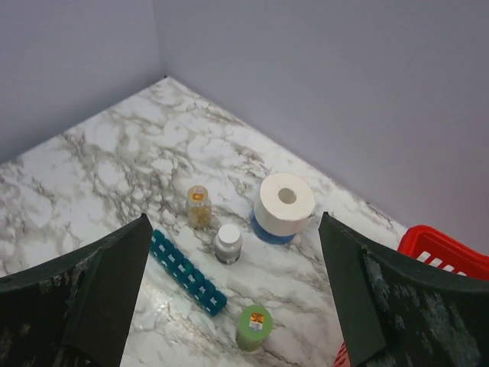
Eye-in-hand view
- nearer jaws the lid near [255, 325] vs the teal strip pill organizer near [179, 267]: lid
